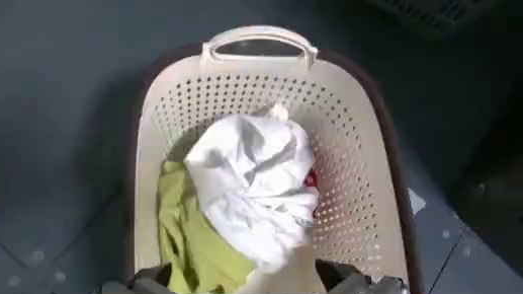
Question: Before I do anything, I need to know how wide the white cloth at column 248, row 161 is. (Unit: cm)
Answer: About 18.5 centimeters across.

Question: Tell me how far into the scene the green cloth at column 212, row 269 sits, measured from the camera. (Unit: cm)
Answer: Around 44.7 centimeters.

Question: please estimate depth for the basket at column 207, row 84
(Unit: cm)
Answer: 44.4 centimeters.

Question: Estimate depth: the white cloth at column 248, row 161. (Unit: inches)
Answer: 18.5 inches, roughly.

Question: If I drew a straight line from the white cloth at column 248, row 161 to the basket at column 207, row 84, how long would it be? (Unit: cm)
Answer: Somewhere around 11.7 centimeters.

